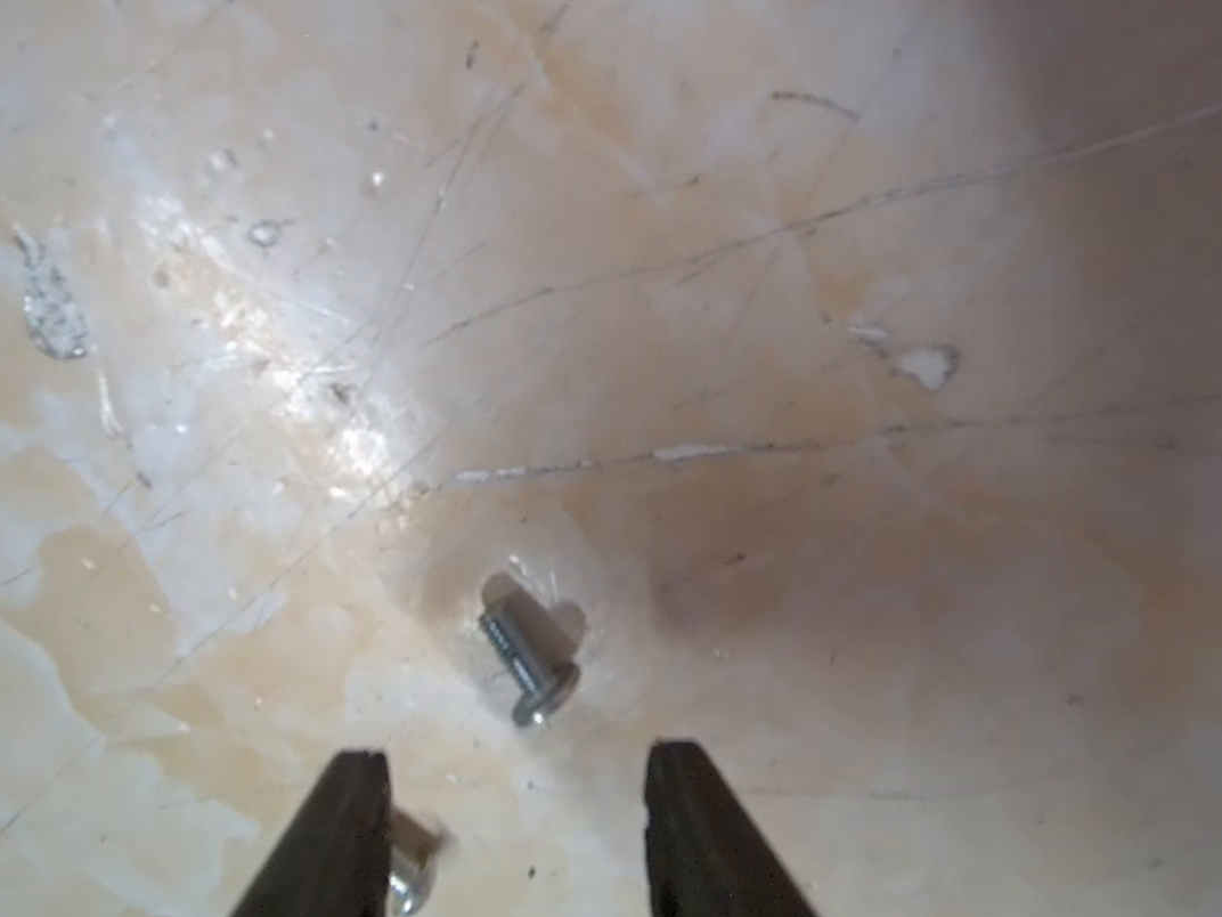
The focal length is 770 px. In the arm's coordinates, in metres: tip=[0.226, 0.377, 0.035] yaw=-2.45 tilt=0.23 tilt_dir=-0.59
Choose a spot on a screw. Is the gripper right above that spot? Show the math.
Screw: pixel (542, 680)
Going straight down, the gripper lands at: (519, 693)
Offset right in the picture ≈ 0.003 m
Offset up in the picture ≈ 0.002 m
Picture right, in the arm's axes = (cos(yaw), sin(yaw)) = (cos(-2.45), sin(-2.45)) = (-0.770, -0.638)
Picture up, in the arm's axes = (-sin(yaw), cos(yaw)) = (0.638, -0.770)
Move = offset right × picture right + offset up × picture up = 0.003 × (-0.770, -0.638) + 0.002 × (0.638, -0.770) = (-0.001, -0.003) m
New position = tip + move = (0.226, 0.377) + (-0.001, -0.003) = (0.225, 0.374) m
Length of the move = √((-0.001)² + (-0.003)²) = 0.003 m
Lined up (within 0.02 m)? 0.003 < 0.02, so yes
